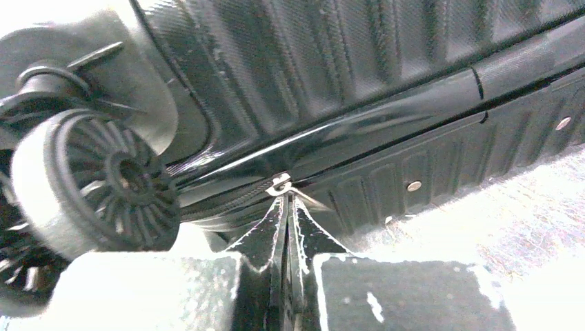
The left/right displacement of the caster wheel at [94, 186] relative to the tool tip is 0.051 meters left.
